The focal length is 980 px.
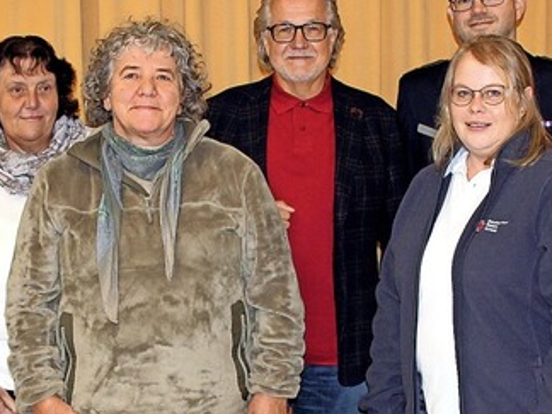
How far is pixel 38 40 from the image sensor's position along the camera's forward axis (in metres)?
2.45

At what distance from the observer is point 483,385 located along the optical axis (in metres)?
1.95

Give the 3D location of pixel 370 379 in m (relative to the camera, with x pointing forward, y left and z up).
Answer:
(2.25, -0.22, -0.39)

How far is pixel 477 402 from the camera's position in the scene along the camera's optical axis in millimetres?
1963

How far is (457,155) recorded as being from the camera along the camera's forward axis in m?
2.15

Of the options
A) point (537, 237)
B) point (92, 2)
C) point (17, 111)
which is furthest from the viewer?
point (92, 2)

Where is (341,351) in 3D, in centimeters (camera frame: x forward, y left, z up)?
(247, -16, -36)

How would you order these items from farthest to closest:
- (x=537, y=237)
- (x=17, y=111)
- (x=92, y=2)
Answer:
(x=92, y=2) → (x=17, y=111) → (x=537, y=237)

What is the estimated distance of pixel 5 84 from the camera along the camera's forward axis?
238 centimetres

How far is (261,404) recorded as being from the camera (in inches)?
81.9

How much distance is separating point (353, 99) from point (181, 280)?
0.84 metres

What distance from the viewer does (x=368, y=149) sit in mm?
2531

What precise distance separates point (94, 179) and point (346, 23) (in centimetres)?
205

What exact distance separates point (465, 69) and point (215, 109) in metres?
0.80

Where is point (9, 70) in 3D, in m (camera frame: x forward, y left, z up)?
(2.38, 0.66, 0.34)

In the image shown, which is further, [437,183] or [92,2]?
[92,2]

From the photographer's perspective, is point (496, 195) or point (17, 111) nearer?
point (496, 195)

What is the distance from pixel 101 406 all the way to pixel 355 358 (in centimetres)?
74

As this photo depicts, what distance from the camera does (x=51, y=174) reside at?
206 cm

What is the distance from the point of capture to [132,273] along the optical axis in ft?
6.48

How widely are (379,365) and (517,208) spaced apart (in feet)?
1.70

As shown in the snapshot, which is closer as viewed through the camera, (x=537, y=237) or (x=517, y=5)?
(x=537, y=237)

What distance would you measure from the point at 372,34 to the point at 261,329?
6.66ft
